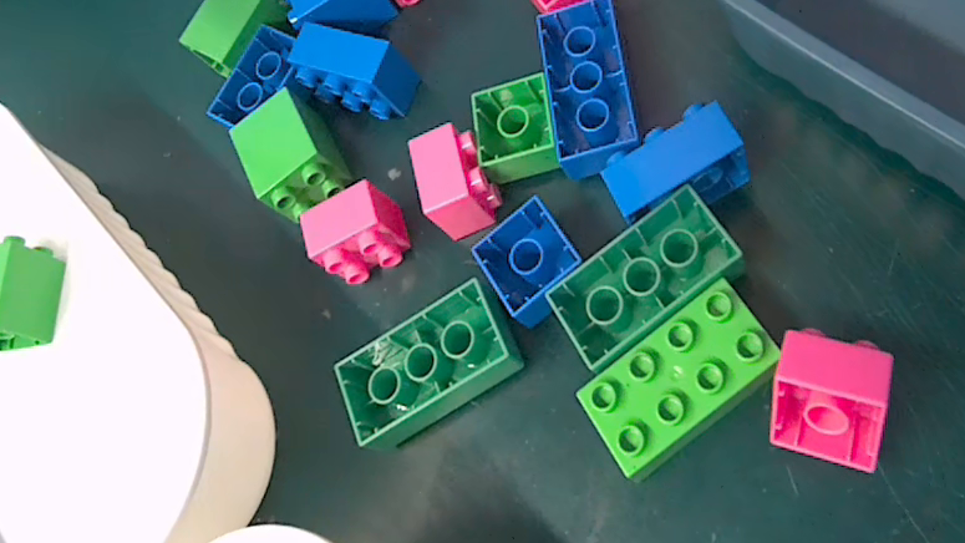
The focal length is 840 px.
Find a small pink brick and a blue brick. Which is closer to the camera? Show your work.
Small pink brick: at (828, 376), depth ≈ 25.0 cm
Blue brick: at (522, 257), depth ≈ 31.5 cm
Comparison: 25.0 < 31.5
Closer: small pink brick
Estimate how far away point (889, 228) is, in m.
0.290
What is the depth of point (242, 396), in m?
0.312
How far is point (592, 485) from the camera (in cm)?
29.4
